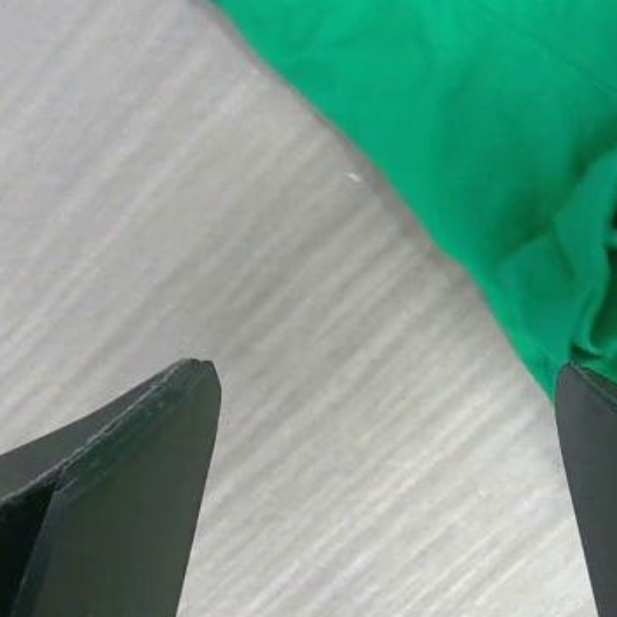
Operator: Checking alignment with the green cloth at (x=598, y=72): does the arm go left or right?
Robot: Right.
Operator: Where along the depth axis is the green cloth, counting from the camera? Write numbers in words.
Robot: Ten inches.
